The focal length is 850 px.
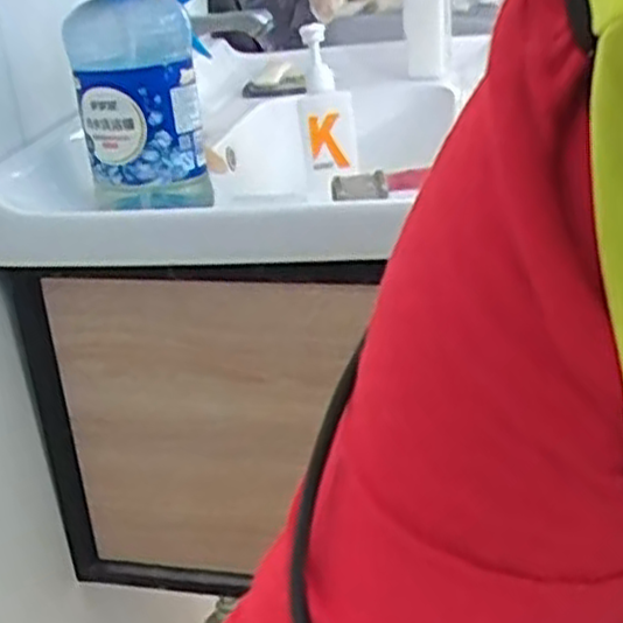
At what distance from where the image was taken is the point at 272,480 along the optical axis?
84.5 cm

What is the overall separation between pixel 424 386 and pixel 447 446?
15 millimetres

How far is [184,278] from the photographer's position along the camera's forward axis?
74.5cm

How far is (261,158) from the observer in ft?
3.922

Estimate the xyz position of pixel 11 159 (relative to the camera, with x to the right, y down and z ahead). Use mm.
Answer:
(-292, -148, 813)

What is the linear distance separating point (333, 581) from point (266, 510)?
24.97 inches

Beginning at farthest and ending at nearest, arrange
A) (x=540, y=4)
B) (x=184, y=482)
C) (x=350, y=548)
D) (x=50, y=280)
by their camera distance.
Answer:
(x=184, y=482) > (x=50, y=280) > (x=350, y=548) > (x=540, y=4)

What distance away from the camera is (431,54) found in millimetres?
1324

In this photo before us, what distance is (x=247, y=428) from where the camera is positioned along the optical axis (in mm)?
826

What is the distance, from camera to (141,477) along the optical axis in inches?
34.40

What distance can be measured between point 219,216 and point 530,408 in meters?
0.531

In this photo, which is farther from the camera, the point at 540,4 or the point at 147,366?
the point at 147,366

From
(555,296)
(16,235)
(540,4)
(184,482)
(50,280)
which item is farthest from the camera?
(184,482)

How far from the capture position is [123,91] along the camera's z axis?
766 mm

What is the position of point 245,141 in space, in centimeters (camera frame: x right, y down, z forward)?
(-9.5, -24.2, 122.1)

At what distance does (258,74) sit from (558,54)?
4.654 feet

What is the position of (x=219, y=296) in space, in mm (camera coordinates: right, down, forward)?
(-84, -13, 771)

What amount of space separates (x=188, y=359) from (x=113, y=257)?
146 mm

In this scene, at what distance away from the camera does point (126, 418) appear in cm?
84.6

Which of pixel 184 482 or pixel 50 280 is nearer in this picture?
pixel 50 280

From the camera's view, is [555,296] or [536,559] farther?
[536,559]

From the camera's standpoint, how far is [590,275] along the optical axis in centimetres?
18.0

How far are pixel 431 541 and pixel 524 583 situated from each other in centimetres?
2.5
